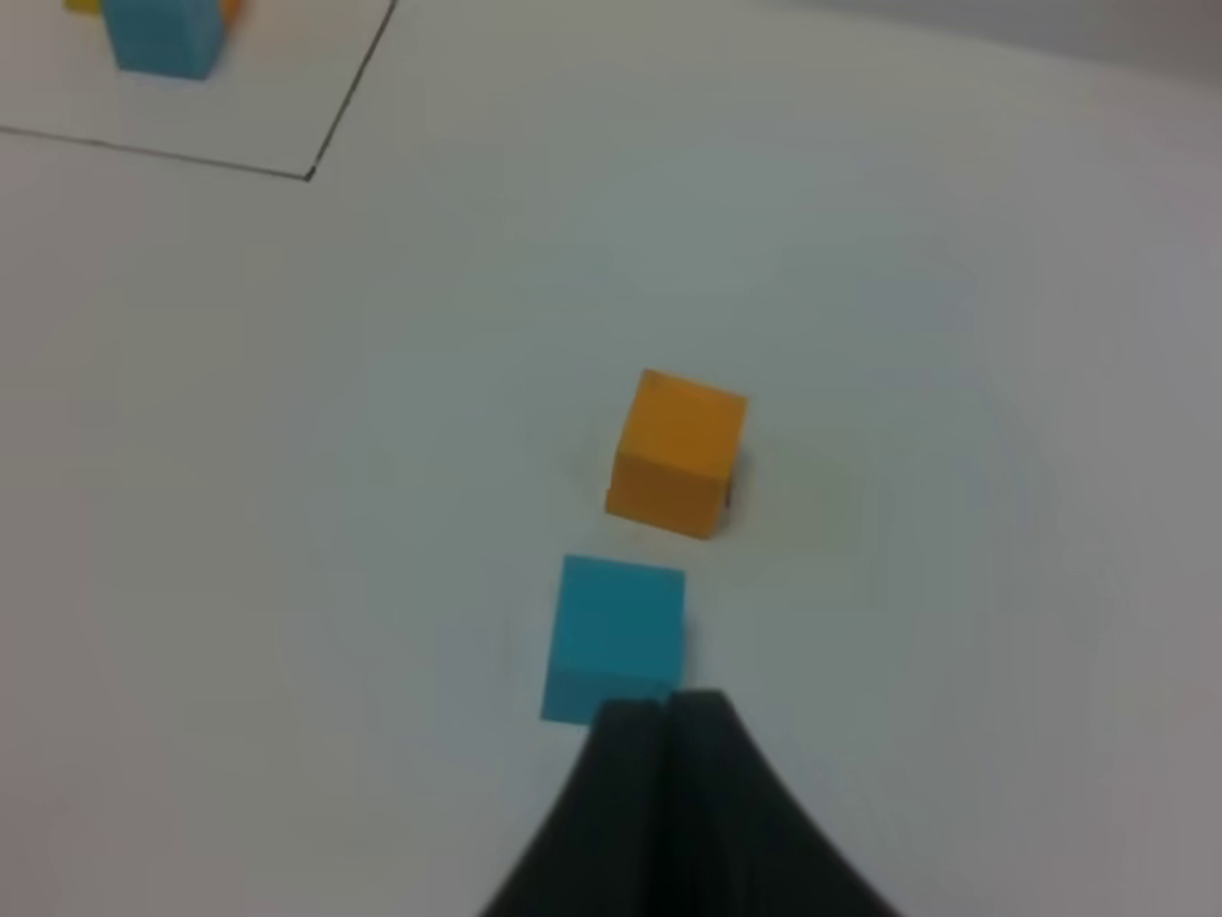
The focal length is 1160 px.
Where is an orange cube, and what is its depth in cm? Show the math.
Position in the image: (676, 449)
Edge pixels: (657, 526), (696, 385)
Span in pixels = √((696 - 657)² + (526 - 385)²) = 146 px
Real span ≈ 5.4 cm
Distance = focal length · real span / span in pixels = 1160 · 5.4 / 146 = 42.9 cm
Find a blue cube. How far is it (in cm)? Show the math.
Position in the image: (617, 639)
Edge pixels: (552, 636), (682, 655)
Span in pixels = √((682 - 552)² + (655 - 636)²) = 131 px
Real span ≈ 4.0 cm
Distance = focal length · real span / span in pixels = 1160 · 4.0 / 131 = 35.4 cm
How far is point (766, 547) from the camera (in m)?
0.429
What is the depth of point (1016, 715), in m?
0.400
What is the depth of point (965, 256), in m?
0.544
